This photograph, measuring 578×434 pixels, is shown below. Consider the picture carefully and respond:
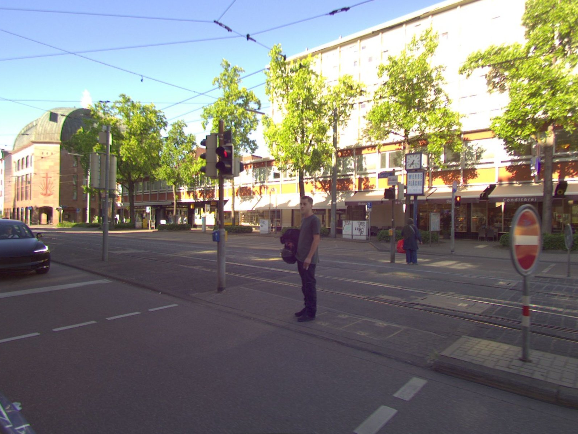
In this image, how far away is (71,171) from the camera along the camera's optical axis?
7283 cm

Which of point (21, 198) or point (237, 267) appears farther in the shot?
point (21, 198)

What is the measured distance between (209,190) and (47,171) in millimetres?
45392

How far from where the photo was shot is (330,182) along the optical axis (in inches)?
1354

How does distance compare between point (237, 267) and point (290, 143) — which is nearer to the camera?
point (237, 267)

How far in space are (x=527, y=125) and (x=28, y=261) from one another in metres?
23.1

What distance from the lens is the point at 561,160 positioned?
2306cm

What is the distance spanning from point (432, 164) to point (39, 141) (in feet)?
245

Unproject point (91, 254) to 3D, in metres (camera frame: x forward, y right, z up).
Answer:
(13.46, -7.51, -1.38)

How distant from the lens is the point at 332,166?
2945cm

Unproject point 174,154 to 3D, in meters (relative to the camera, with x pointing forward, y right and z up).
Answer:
(42.60, -13.70, 7.17)

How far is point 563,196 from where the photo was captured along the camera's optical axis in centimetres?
2448

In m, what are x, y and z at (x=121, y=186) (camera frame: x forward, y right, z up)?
(61.18, -28.82, 5.04)

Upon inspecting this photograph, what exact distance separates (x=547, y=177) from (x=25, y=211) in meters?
89.4

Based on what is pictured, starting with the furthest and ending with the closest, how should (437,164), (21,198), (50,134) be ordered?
(21,198), (50,134), (437,164)

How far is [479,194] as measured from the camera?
949 inches

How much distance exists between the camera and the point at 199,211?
52156 mm

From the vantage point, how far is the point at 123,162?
47.5 metres

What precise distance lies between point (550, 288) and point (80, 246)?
1787cm

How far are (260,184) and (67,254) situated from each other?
28.4m

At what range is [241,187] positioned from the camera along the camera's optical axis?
42.8 metres

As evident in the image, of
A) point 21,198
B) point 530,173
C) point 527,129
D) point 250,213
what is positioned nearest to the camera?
point 527,129

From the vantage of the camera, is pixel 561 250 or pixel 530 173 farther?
pixel 530 173
